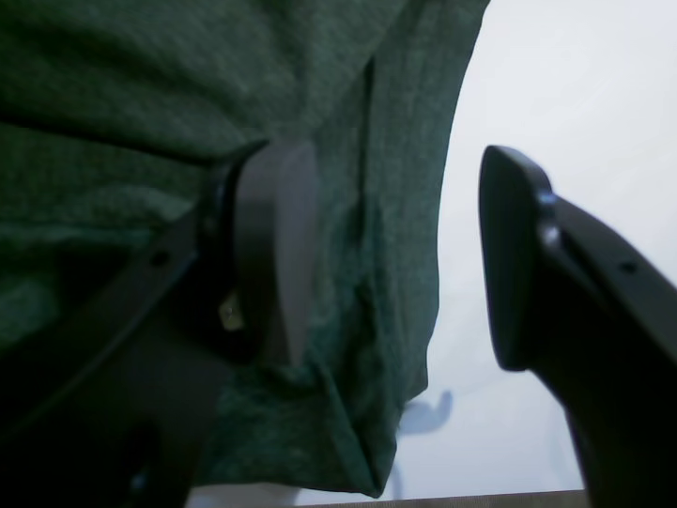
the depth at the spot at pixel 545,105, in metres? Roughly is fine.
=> about 0.19 m
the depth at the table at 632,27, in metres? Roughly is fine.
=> about 0.19 m
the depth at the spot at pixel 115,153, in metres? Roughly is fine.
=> about 0.15 m
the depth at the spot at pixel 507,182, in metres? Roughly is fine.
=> about 0.09 m
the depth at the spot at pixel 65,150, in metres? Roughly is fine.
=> about 0.14 m
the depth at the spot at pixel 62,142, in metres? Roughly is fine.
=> about 0.14 m
